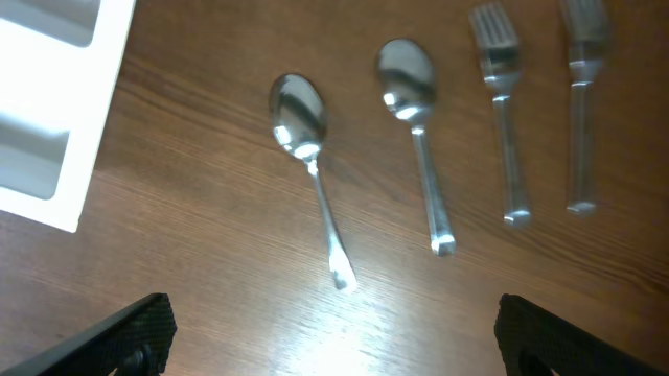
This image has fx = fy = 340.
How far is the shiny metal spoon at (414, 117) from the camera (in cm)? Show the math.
Physical size ≈ 18.9 cm
Endpoints: (400, 38), (439, 255)
Size in the image = √((439 - 400)² + (255 - 38)²) = 220 px
Depth = focal length × physical size / size in the image = 340 × 18.9 / 220 = 29.2 cm
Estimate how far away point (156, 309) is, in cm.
8.6
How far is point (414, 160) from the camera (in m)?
0.29
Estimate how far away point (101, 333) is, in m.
0.07
